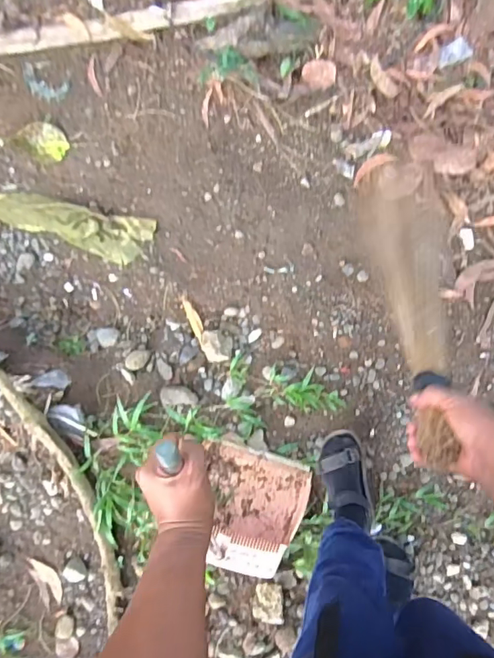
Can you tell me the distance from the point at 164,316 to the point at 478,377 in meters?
0.778

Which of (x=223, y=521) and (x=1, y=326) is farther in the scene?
(x=1, y=326)

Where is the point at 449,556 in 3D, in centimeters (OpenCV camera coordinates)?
(46.5, 52.4, 103.9)

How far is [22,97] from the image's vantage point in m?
1.306

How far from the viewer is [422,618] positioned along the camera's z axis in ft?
2.120

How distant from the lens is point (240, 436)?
1.172 m

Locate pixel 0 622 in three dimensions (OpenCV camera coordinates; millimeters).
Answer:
(-574, 705, 1206)

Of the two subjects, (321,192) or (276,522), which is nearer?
(276,522)

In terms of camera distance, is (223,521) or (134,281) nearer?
(223,521)

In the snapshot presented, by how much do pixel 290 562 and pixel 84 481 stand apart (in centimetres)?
51.1

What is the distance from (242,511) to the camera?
43.84 inches

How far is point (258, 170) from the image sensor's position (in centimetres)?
124.2

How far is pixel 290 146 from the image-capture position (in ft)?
4.061

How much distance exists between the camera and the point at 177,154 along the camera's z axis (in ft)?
4.165

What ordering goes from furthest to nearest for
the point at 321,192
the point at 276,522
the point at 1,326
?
the point at 1,326 > the point at 321,192 > the point at 276,522

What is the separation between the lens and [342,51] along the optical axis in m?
1.185

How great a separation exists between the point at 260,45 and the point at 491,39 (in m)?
0.519

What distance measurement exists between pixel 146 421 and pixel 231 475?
0.776ft

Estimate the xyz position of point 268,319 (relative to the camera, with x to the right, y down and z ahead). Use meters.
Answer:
(0.063, -0.015, 1.216)

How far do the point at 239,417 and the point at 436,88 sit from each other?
35.01 inches

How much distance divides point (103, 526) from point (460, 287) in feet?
3.303

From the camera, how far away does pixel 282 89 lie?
47.88 inches

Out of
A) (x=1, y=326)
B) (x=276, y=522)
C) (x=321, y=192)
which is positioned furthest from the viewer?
(x=1, y=326)
